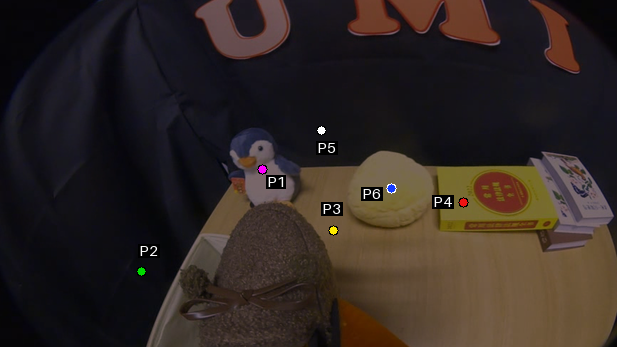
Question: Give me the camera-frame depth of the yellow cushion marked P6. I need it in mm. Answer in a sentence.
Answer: Along the camera's viewing axis, the yellow cushion marked P6 is 383 mm out.

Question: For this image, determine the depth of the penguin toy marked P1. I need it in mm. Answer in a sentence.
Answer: The range from the camera to the penguin toy marked P1 is 501 mm.

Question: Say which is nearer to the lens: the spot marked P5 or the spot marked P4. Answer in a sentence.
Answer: Of the spot marked P5 and the spot marked P4, nearest the camera position is the spot marked P4.

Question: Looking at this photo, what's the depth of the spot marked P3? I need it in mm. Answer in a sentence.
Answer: The spot marked P3 is at a depth of 469 mm.

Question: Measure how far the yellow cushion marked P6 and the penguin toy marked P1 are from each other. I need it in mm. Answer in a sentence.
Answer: The vector from the yellow cushion marked P6 to the penguin toy marked P1 has a length of 270 mm.

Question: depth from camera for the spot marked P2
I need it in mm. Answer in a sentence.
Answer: The photo places the spot marked P2 at a depth of 634 mm.

